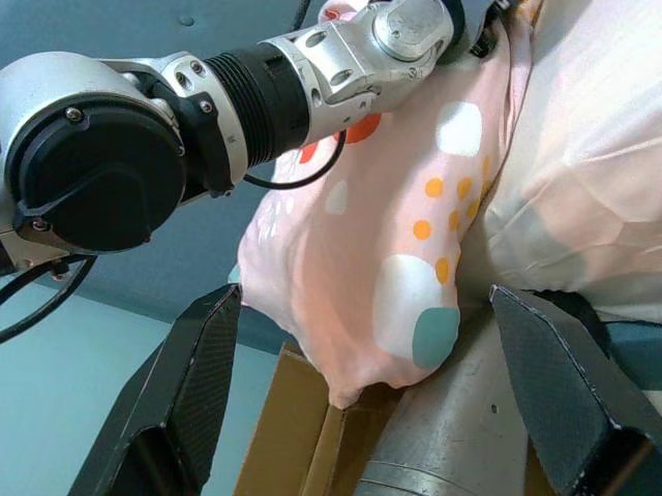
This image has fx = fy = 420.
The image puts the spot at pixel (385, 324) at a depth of 26.2 centimetres.
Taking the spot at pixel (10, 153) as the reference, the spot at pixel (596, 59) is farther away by 9.5 centimetres.
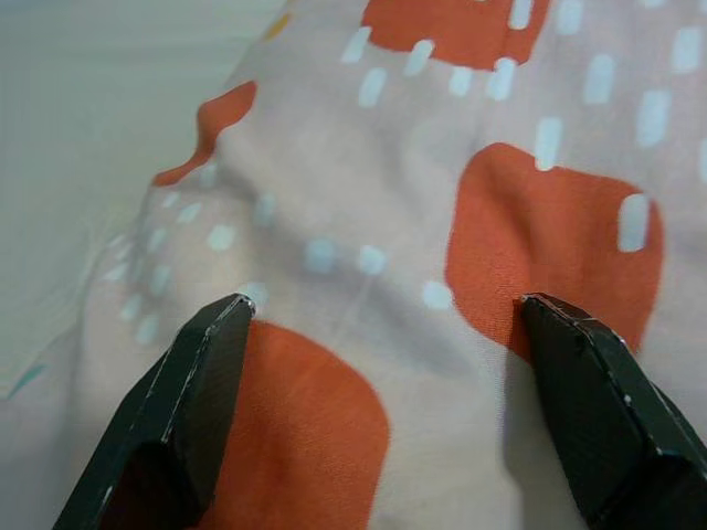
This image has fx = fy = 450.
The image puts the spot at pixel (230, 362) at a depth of 9.1 centimetres.
